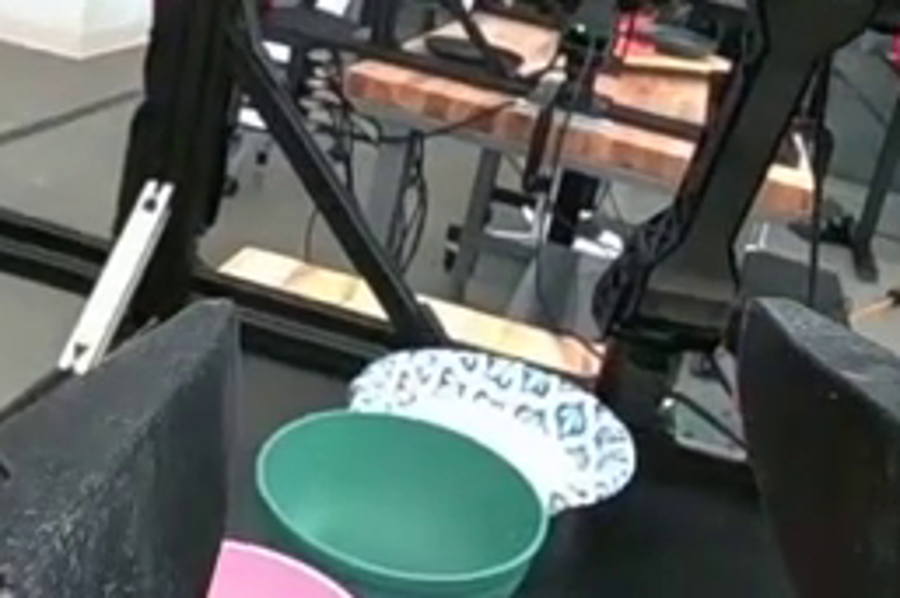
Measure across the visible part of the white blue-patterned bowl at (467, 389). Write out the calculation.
Physical size ≈ 18.9 cm
Edge pixels: (390, 357), (626, 481)
Size in pixels = sqrt((626 - 390)^2 + (481 - 357)^2) = 267 px
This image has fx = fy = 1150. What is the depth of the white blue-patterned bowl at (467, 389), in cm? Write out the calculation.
Distance = focal length * physical size / size in pixels = 1150 * 18.9 / 267 = 81.4 cm
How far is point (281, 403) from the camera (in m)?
0.834
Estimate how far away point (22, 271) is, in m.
0.989
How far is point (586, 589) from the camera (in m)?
0.681
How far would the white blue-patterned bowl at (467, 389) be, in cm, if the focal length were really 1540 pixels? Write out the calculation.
Distance = focal length * physical size / size in pixels = 1540 * 18.9 / 267 = 109.0 cm
